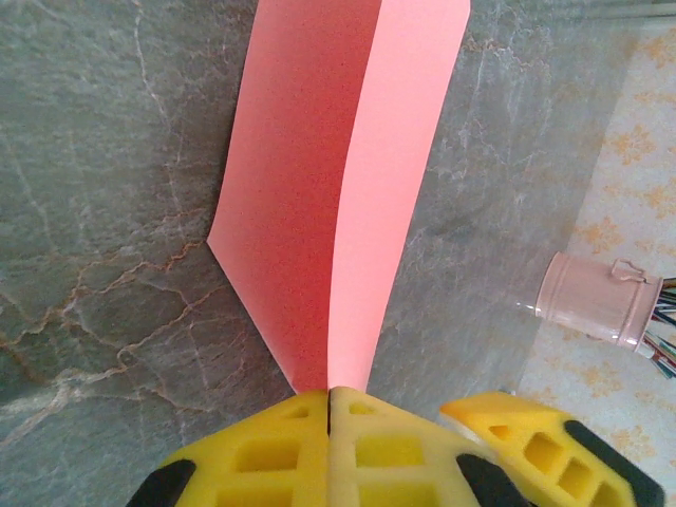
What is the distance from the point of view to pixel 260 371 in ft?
0.441

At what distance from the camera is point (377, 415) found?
0.248 feet

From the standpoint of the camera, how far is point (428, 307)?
9.28 inches

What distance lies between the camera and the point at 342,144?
0.081 metres

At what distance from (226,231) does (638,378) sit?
71.3cm

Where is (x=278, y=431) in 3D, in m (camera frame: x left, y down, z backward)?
(0.009, 0.030, -0.071)

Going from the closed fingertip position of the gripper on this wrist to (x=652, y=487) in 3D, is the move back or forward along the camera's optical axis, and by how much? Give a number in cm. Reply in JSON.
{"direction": "forward", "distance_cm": 3.7}

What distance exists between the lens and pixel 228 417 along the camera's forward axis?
129 millimetres

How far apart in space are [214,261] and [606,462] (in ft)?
0.452

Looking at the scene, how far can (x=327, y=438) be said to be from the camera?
0.068 meters

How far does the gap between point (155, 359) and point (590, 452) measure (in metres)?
0.137

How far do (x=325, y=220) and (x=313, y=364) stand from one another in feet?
0.103

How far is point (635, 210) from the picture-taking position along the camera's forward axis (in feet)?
2.014

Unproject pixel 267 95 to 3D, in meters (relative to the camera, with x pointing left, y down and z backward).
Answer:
(0.014, -0.034, -0.088)

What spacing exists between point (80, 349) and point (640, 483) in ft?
0.540

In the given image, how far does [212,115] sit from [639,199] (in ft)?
2.331

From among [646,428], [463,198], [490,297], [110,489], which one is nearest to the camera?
[110,489]

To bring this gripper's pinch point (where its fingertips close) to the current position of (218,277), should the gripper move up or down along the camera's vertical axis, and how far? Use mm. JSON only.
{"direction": "up", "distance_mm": 29}

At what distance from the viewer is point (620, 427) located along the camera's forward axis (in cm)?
60.9

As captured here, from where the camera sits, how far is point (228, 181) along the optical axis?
9.5 cm

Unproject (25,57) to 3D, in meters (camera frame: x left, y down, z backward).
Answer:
(0.049, -0.031, -0.065)

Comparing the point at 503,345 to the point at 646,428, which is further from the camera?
the point at 646,428

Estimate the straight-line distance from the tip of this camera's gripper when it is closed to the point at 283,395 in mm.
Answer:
60

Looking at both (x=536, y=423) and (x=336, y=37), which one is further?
(x=536, y=423)

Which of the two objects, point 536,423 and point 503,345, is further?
point 503,345

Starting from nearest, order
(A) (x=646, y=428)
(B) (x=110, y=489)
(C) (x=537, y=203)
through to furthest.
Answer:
(B) (x=110, y=489), (C) (x=537, y=203), (A) (x=646, y=428)

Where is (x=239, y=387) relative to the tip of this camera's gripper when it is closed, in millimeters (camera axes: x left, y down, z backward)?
(30, 6, -35)
